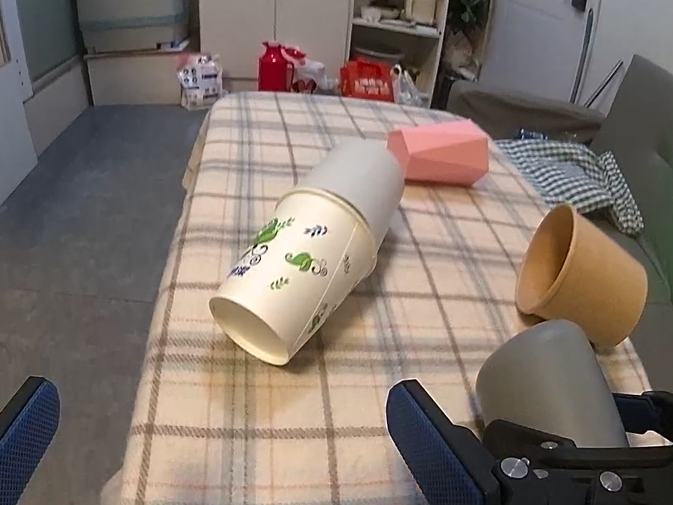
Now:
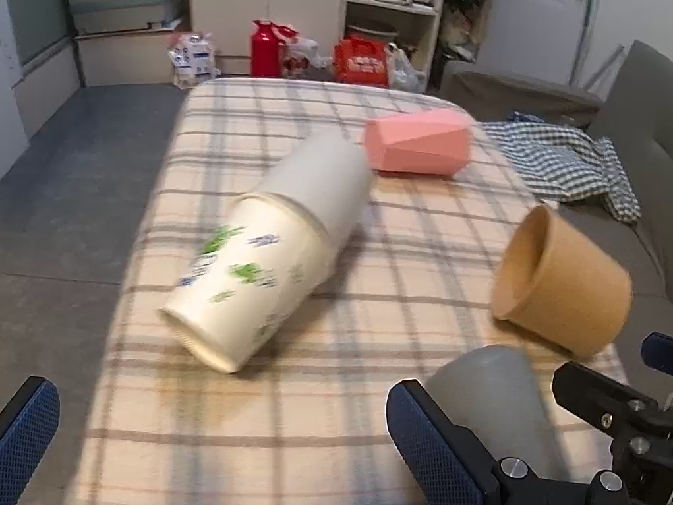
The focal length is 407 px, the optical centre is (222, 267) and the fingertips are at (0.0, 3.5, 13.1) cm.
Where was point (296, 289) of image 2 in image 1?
[346, 279]
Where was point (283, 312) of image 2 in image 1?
[334, 301]
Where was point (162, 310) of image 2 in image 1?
[214, 300]
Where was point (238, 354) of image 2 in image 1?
[294, 343]
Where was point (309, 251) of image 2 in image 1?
[355, 244]
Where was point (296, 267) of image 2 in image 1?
[345, 258]
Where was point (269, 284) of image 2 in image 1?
[321, 273]
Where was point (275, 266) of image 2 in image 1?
[325, 256]
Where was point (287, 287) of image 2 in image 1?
[338, 276]
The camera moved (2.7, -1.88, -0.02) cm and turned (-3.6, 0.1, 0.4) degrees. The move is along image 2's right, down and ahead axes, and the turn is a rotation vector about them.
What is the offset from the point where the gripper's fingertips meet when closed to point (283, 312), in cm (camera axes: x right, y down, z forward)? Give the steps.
Match in image 1: (334, 301)
Lens distortion: small
Without the rotation = (334, 301) rotated by (3.6, -0.1, -0.4) degrees = (333, 275)
Disparity in x = 333 - 283 = 50 px
Pixels from centre = 333 - 222 = 111 px
Depth = (focal length * move right - pixels from centre * move ahead) / disparity = (407 * 2.7 - 111 * (-0.02)) / 50 = (1098.9 - (-2.22)) / 50 = 1101.12 / 50 = 22.0 cm
Right of the camera = (x - centre x) * depth / focal length = (283 - 222) * 22.0 / 407 = 3.3 cm
Down from the camera = (y - centre y) * depth / focal length = (312 - 267) * 22.0 / 407 = 2.4 cm
Offset = (right, down, depth) - fingertips = (3.3, 2.4, 22.0) - (0.0, 3.5, 13.1) = (3.3, -1.1, 8.9) cm
Between the fingers? no
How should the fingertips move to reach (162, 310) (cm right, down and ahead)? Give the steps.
Match in image 1: (214, 300)
Lens distortion: small
Without the rotation = (214, 300) rotated by (3.6, -0.1, -0.4) degrees = (213, 274)
Disparity in x = 213 - 162 = 51 px
Pixels from centre = 213 - 222 = -9 px
Depth = (focal length * move right - pixels from centre * move ahead) / disparity = (407 * 2.7 - (-9) * (-0.02)) / 51 = (1098.9 - 0.18) / 51 = 1098.72 / 51 = 21.5 cm
Right of the camera = (x - centre x) * depth / focal length = (162 - 222) * 21.5 / 407 = -3.2 cm
Down from the camera = (y - centre y) * depth / focal length = (310 - 267) * 21.5 / 407 = 2.3 cm
Offset = (right, down, depth) - fingertips = (-3.2, 2.3, 21.5) - (0.0, 3.5, 13.1) = (-3.2, -1.2, 8.4) cm
Between the fingers? no
